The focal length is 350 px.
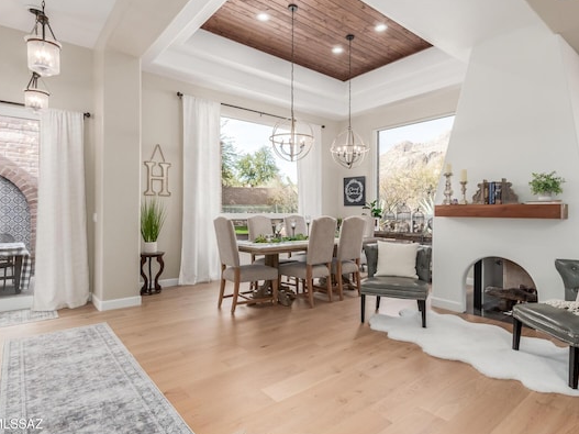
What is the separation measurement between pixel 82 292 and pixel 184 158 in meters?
2.29

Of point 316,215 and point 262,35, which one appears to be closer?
point 262,35

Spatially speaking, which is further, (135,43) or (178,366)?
(135,43)

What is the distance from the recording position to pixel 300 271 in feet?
14.1

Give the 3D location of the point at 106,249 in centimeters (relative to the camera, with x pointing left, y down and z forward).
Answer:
(214, 38, 412)

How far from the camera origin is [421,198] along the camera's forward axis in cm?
604

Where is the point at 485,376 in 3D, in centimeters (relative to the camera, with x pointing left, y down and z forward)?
(-139, 113, 244)

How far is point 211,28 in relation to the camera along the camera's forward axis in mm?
4899

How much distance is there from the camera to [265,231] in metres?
5.48

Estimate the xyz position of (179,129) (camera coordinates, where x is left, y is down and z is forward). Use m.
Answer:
(1.70, -1.37, 5.42)

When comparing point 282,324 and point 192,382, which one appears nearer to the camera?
point 192,382

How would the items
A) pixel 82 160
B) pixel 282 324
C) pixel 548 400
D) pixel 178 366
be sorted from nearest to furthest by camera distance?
pixel 548 400 < pixel 178 366 < pixel 282 324 < pixel 82 160

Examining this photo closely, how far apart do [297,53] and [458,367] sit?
195 inches

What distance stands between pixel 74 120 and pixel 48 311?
2.27 metres

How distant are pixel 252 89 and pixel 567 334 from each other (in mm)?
5190

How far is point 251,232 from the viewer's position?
17.5ft

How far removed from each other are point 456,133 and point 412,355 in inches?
105

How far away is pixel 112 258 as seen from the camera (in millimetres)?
4164

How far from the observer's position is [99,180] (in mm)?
4206

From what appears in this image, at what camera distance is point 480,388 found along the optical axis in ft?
7.48

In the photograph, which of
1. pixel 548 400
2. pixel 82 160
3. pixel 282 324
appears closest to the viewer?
pixel 548 400

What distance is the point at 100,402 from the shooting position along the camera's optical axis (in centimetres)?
216

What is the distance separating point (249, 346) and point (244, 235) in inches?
126
